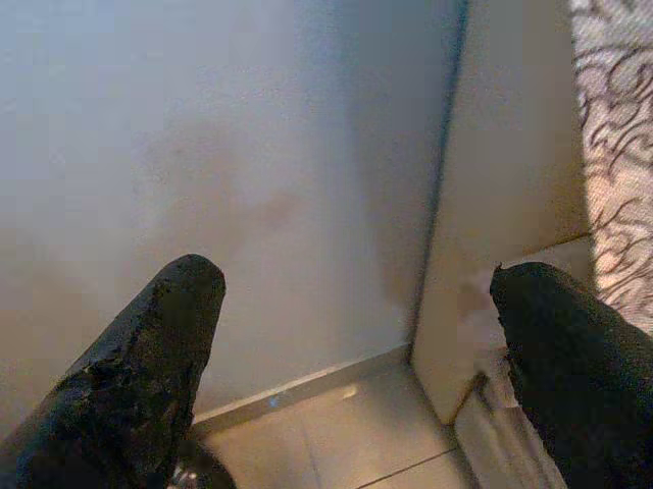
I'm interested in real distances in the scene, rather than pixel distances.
d(the spot at pixel 630,393, the spot at pixel 121,60)	30 cm.
camera-to-spot at pixel 315,77 distance	31 cm.
more distant of the spot at pixel 121,60 / the spot at pixel 592,382	The spot at pixel 121,60.
viewer distance to the spot at pixel 630,393	6 cm.
the spot at pixel 329,377 / the spot at pixel 324,39 distance	63 cm.
